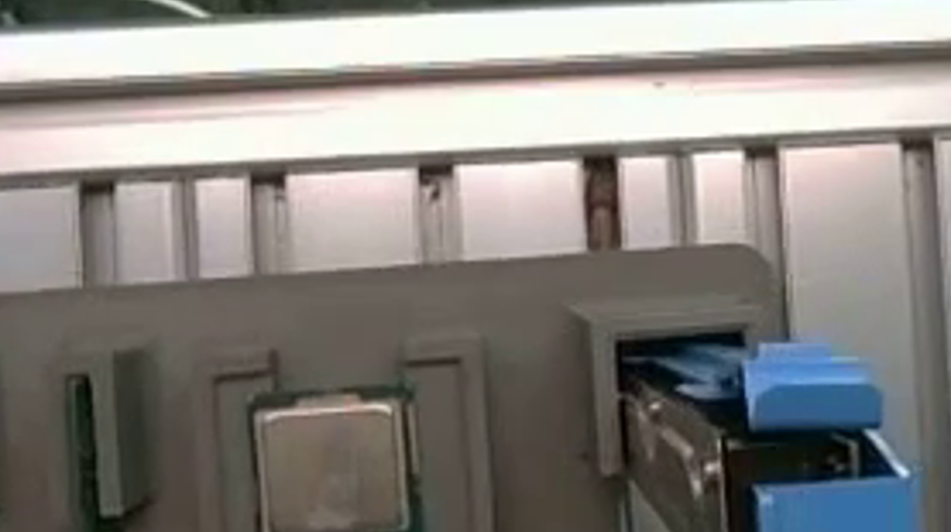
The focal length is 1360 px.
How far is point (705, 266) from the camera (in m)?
0.33
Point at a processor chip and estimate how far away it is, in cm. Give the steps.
Position in the image: (334, 468)
Edges: (259, 478), (410, 467)
Size in the image = √((410 − 259)² + (478 − 467)²) = 151 px
Actual size ≈ 3.4 cm
Depth = focal length × actual size / size in the image = 1360 × 3.4 / 151 = 30.6 cm
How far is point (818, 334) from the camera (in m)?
0.34
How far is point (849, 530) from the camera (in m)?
0.17
